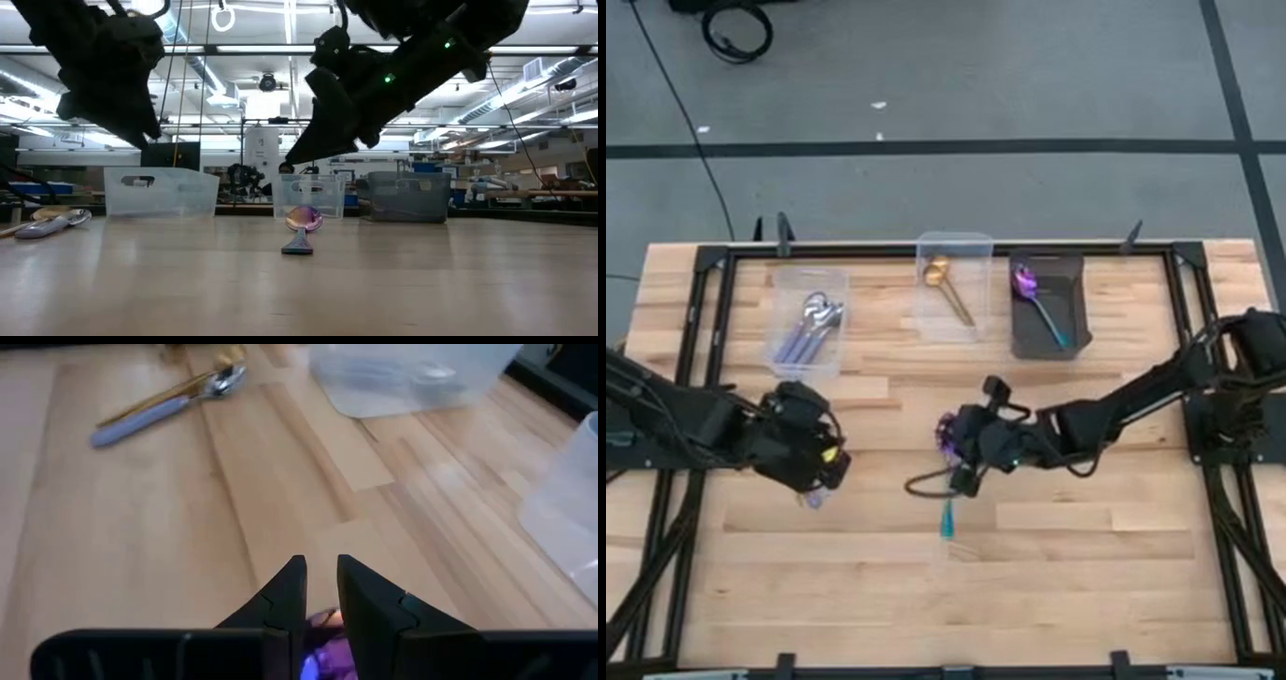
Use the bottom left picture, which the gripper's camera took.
fingers to the pale blue handle located at (169, 406) forward along the approach axis: 0.21 m
wrist image vertical delta from the gripper axis to the pale blue handle located at (169, 406): 0.05 m up
the pale blue handle located at (169, 406) left/right of gripper: left
